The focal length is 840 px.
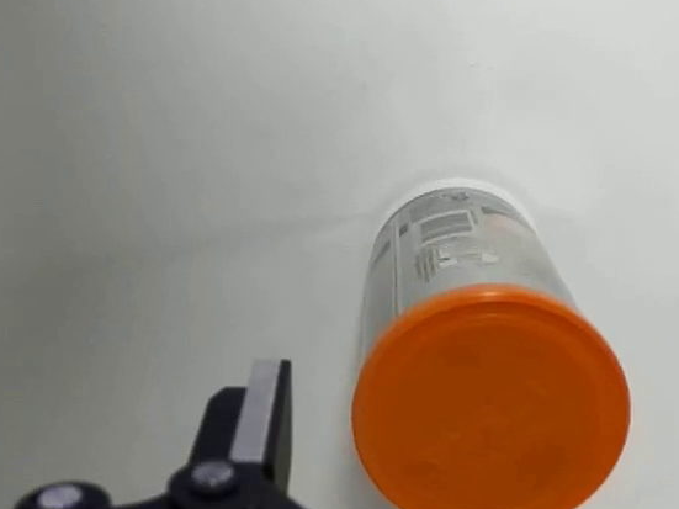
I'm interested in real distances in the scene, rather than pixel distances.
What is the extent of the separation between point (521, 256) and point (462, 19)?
0.367 feet

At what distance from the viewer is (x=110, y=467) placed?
0.400 meters

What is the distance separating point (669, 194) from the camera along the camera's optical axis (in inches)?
13.49

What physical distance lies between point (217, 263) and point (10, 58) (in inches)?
4.57

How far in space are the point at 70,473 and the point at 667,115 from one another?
12.27 inches

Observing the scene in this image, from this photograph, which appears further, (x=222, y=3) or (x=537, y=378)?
(x=222, y=3)

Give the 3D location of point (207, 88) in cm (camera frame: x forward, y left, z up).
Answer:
(34.1, 5.3, 6.6)

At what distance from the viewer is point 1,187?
361 mm

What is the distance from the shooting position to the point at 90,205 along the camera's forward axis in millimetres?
360

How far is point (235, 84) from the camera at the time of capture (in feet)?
1.116

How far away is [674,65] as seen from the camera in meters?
0.328

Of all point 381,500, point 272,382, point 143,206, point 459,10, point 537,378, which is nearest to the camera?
point 272,382

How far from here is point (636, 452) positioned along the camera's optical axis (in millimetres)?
378

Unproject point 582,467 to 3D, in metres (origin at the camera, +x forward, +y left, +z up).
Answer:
(0.239, -0.069, -0.061)

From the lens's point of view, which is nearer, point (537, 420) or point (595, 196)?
point (537, 420)

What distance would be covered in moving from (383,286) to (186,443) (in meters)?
0.159

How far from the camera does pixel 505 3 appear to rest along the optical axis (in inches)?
12.78

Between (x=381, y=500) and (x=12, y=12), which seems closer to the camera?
(x=12, y=12)

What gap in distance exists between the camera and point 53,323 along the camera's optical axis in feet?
1.243

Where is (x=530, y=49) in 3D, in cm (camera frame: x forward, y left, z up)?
(32.9, -7.3, 7.7)

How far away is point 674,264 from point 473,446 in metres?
0.158

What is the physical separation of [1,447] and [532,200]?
27.4cm

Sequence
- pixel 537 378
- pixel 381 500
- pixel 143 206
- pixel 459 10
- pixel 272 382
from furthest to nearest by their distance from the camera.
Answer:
1. pixel 381 500
2. pixel 143 206
3. pixel 459 10
4. pixel 537 378
5. pixel 272 382
